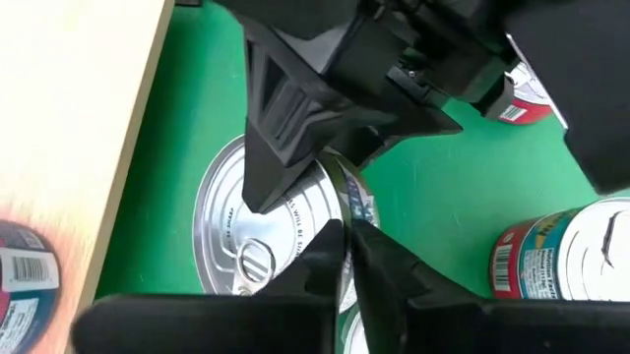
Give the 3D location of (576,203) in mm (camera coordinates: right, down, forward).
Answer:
(188, 17, 229)

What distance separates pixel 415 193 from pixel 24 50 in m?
0.28

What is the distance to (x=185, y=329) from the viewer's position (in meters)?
0.04

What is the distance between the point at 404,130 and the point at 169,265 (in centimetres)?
17.6

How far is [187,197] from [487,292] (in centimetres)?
21.6

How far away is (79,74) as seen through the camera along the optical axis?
202mm

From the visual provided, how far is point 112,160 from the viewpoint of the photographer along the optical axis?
0.610 feet

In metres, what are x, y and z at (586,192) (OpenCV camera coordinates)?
(0.197, 0.009, 0.231)

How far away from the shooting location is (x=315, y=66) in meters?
0.08

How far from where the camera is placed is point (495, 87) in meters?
0.14

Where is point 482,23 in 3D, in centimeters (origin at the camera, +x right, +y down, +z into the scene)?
(4.2, -4.0, 8.0)

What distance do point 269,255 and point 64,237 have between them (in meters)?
0.14

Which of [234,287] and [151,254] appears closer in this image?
[234,287]

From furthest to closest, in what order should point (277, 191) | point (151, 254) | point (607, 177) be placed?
point (151, 254), point (277, 191), point (607, 177)

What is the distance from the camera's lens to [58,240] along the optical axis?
173mm

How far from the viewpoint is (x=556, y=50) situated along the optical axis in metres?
0.07

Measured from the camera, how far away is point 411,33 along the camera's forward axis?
0.08 meters

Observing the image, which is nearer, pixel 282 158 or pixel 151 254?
pixel 282 158

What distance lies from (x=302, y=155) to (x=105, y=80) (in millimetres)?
173

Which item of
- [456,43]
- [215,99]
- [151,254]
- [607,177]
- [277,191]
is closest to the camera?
[607,177]

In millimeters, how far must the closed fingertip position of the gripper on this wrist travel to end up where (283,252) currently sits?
24

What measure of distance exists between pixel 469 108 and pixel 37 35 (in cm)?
30.9

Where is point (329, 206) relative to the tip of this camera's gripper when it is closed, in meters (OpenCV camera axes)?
(-0.006, -0.010, 0.002)

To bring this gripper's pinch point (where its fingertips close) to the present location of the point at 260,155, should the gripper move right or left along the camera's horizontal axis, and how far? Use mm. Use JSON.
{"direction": "left", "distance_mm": 31}

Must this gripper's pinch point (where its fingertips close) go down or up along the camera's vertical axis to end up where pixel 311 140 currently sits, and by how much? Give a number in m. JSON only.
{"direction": "up", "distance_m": 0.031}

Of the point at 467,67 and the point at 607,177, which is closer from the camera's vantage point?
the point at 607,177

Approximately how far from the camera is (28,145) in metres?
0.19
